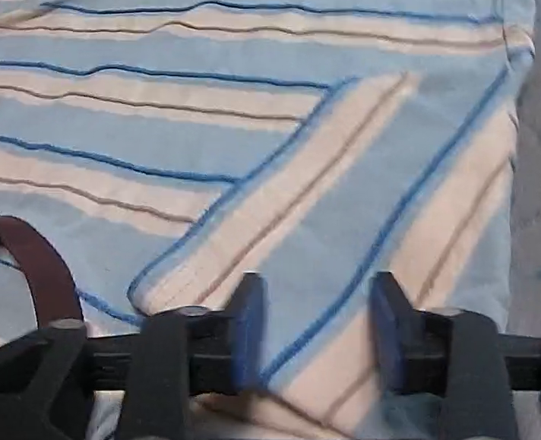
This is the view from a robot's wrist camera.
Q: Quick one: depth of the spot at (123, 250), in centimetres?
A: The spot at (123, 250) sits about 22.3 centimetres away.
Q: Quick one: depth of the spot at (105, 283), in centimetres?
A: The spot at (105, 283) sits about 21.4 centimetres away.
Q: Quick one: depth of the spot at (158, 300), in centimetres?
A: The spot at (158, 300) sits about 19.9 centimetres away.
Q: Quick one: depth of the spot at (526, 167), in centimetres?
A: The spot at (526, 167) sits about 20.0 centimetres away.
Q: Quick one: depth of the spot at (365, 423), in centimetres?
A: The spot at (365, 423) sits about 15.6 centimetres away.
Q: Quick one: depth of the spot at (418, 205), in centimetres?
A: The spot at (418, 205) sits about 19.7 centimetres away.
